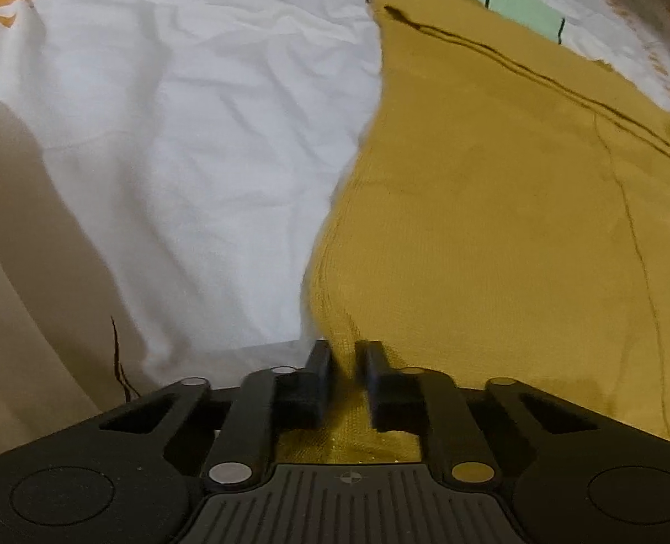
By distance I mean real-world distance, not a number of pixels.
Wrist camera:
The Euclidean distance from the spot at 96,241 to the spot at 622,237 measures 28.9cm.
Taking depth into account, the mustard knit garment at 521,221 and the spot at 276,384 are 15.9cm apart.
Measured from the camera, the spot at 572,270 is 19.1cm away.
